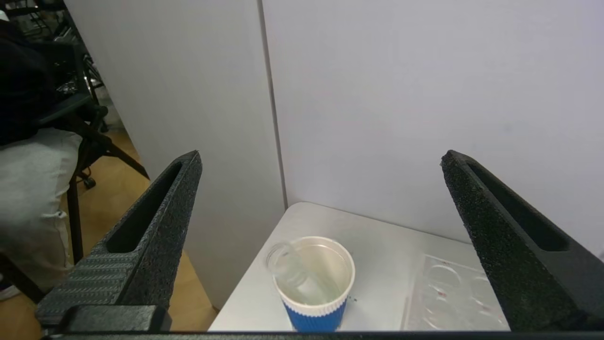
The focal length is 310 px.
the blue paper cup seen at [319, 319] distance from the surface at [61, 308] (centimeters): 25.7
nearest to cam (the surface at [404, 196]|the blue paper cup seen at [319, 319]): blue paper cup seen at [319, 319]
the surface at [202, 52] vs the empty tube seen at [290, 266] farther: surface at [202, 52]
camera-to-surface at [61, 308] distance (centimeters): 6.1
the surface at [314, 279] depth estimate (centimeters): 29.5
